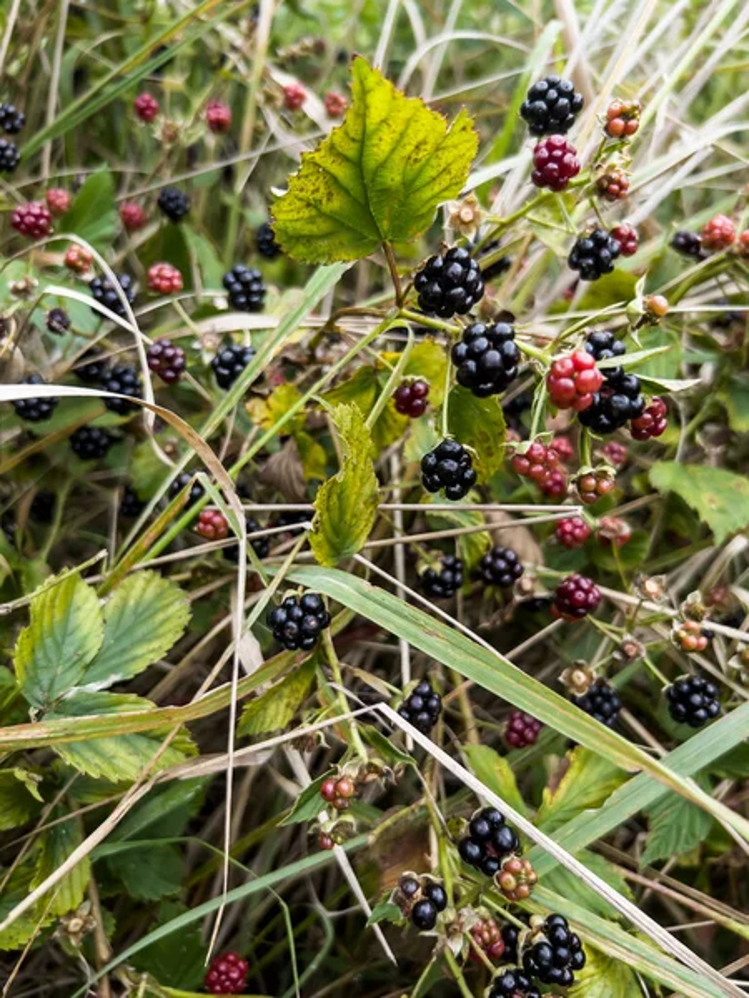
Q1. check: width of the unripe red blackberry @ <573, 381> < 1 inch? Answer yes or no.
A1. yes

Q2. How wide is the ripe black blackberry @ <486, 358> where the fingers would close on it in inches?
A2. ~0.6 inches

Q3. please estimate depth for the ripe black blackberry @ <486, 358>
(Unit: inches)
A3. ~11.6 inches

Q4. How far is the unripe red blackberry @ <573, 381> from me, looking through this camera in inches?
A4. ~11.3 inches

